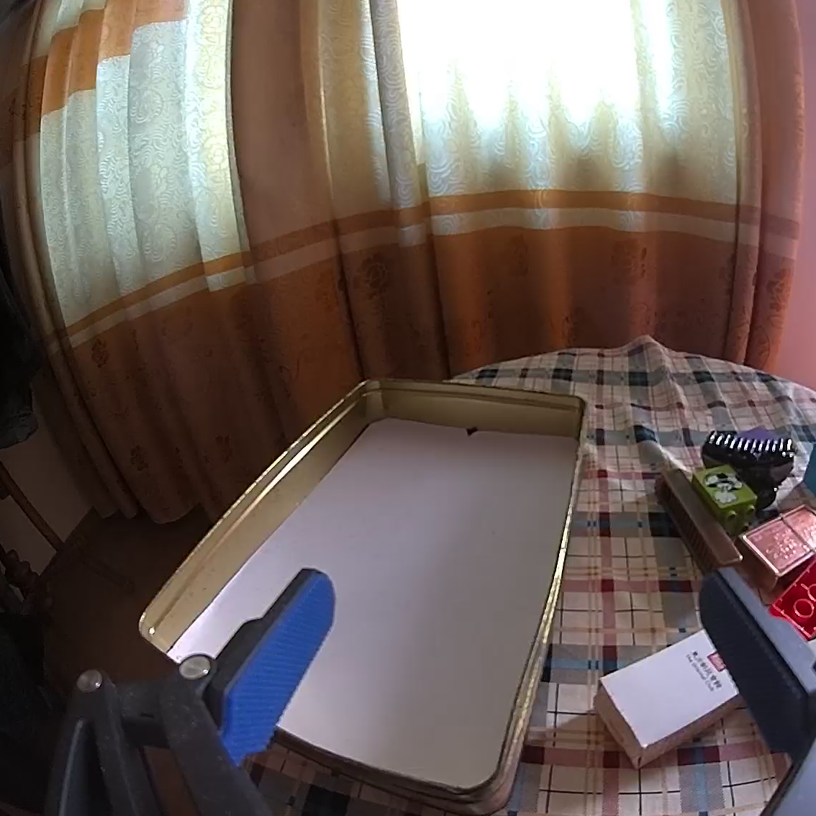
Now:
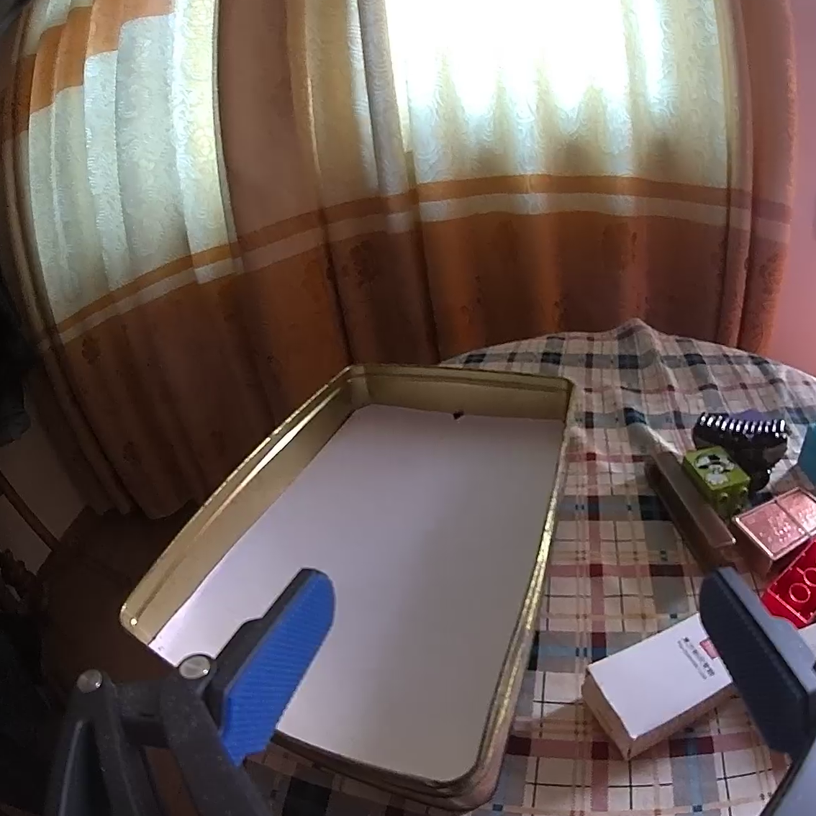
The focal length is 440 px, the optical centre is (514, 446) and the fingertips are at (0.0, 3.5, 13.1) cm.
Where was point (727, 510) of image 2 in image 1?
[735, 528]
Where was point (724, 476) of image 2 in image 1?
[733, 494]
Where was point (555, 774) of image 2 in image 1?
[568, 782]
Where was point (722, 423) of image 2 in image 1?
[730, 442]
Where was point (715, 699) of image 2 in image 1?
[722, 710]
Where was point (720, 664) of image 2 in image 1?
[726, 676]
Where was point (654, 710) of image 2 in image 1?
[663, 720]
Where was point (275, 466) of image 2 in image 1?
[292, 479]
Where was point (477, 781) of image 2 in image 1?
[496, 788]
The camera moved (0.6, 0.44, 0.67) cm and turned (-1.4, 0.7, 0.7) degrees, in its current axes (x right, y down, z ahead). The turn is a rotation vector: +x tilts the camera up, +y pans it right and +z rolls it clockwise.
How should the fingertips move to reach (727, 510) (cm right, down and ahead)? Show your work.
Match in image 1: (735, 528)
Lens distortion: too large to triangulate
Depth by eye ≈ 24.8 cm
Right of the camera ≈ 13.2 cm
Down from the camera ≈ 4.0 cm
From the fingertips = (right, down, depth) − fingertips = (13.2, 4.0, 24.8) − (0.0, 3.5, 13.1) = (13.2, 0.5, 11.7) cm
Is that point where the fingertips would close? no
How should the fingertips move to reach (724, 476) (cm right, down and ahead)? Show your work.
Match in image 1: (733, 494)
Lens distortion: too large to triangulate
Depth by eye ≈ 25.1 cm
Right of the camera ≈ 13.1 cm
Down from the camera ≈ 1.8 cm
From the fingertips = (right, down, depth) − fingertips = (13.1, 1.8, 25.1) − (0.0, 3.5, 13.1) = (13.1, -1.7, 12.0) cm
Is that point where the fingertips would close? no
